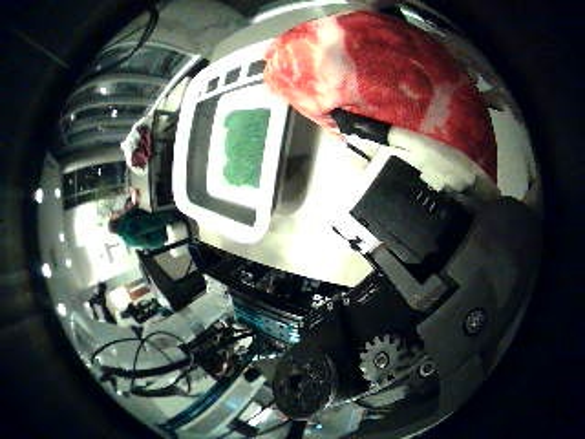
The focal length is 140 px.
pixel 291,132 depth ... 27.6 centimeters
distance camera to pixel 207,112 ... 29.1 centimeters
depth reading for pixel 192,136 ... 28.9 centimeters
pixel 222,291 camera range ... 40.8 centimeters
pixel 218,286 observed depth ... 41.5 centimeters
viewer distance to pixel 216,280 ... 41.9 centimeters
